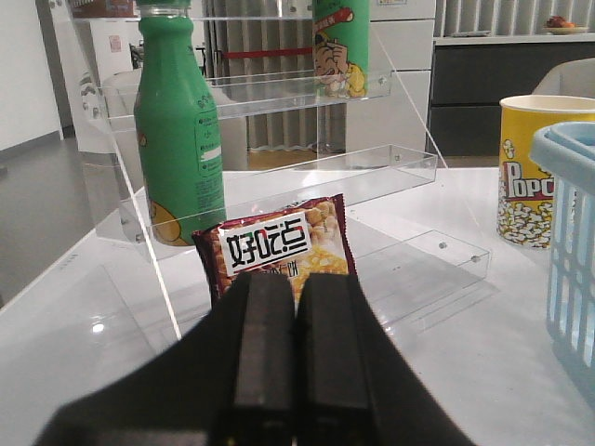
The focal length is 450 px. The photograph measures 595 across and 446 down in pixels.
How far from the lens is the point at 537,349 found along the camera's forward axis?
403 mm

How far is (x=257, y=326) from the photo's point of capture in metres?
0.088

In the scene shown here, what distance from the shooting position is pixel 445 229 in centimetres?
64.7

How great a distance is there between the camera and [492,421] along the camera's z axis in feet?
1.090

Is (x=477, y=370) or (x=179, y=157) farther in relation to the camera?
(x=477, y=370)

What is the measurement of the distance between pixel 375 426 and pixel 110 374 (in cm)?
38.1

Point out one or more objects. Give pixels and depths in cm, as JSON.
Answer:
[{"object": "green bottle", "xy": [178, 139], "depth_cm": 35.2}, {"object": "popcorn cup", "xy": [525, 167], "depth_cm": 54.9}]

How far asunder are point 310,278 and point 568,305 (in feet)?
1.103

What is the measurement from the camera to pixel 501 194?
23.43 inches

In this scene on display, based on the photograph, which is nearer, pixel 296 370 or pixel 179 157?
pixel 296 370

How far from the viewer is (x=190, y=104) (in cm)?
34.9

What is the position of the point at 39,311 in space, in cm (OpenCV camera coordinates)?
(-26.9, 11.4, 47.8)

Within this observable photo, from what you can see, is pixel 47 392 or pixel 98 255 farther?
pixel 98 255

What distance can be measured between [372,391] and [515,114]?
544mm

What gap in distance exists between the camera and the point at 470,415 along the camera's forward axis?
0.337 meters

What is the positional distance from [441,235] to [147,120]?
16.92 inches

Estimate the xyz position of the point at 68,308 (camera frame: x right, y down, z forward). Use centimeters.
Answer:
(-24.2, 11.1, 48.3)

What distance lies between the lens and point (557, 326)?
1.261 feet
